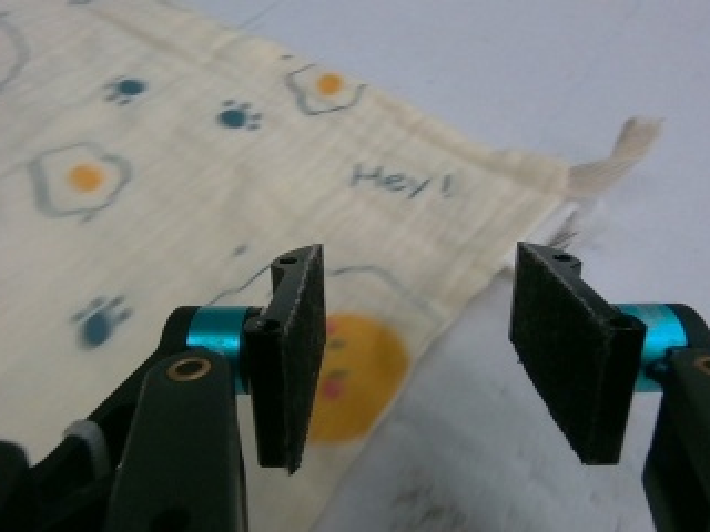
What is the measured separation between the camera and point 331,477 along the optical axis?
0.368 ft

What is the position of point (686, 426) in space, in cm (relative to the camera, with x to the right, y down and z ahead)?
(4.1, 2.0, 5.8)

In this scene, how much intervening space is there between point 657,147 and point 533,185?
5.2 centimetres

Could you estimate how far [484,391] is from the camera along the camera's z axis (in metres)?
0.123

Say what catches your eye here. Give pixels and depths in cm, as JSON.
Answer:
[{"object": "cloth", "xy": [125, 187], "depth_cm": 16.0}]

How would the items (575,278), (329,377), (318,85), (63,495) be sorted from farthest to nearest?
(318,85) → (329,377) → (575,278) → (63,495)

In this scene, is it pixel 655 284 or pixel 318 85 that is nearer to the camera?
pixel 655 284

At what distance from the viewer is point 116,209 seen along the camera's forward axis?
15.5 cm

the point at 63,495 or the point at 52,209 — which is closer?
the point at 63,495

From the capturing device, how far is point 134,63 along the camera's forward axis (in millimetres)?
195

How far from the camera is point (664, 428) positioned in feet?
0.214

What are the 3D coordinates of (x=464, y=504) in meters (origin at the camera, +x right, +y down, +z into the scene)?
(0.025, 0.054, 0.109)

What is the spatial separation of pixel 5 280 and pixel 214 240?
0.196 ft

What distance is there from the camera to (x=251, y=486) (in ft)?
0.366

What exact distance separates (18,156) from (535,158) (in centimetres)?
17.9

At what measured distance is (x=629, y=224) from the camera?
150mm

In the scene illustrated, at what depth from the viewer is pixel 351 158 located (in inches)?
6.55

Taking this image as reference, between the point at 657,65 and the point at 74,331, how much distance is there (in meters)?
0.233
